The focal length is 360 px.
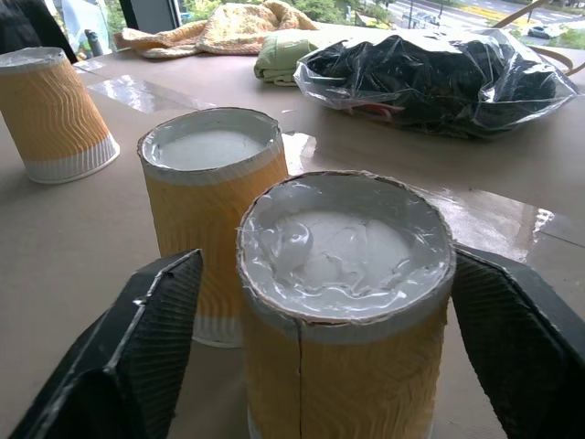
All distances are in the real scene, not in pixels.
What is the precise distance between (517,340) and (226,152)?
106 millimetres

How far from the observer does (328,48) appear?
1.062 feet

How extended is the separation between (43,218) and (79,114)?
0.082 metres

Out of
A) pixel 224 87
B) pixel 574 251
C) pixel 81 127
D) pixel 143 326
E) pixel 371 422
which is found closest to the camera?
pixel 143 326

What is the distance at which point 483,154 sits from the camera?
0.277 meters

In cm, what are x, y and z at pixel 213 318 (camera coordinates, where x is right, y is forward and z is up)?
(-3.0, 14.8, -4.1)

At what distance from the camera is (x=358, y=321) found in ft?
0.241

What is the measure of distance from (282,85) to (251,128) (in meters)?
0.313

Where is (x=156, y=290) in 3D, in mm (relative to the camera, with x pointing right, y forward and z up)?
(-27, 74, -15)

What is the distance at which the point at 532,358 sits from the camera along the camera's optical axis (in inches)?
2.52

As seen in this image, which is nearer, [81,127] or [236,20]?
[81,127]

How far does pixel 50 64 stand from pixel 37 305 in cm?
16.7

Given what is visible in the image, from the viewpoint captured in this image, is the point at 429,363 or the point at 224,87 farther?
the point at 224,87

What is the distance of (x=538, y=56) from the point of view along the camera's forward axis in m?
0.296

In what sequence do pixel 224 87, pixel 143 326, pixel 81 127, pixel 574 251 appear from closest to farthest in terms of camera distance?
pixel 143 326 < pixel 574 251 < pixel 81 127 < pixel 224 87

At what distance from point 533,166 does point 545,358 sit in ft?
0.804

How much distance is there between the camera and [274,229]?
92 millimetres

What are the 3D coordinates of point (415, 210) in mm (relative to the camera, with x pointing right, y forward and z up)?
(33, 91, 2)

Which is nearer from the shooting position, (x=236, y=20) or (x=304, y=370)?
(x=304, y=370)

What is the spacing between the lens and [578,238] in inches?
7.74

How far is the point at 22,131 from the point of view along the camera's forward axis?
251 millimetres

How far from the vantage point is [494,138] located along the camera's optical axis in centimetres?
29.1

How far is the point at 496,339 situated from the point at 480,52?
0.899 ft
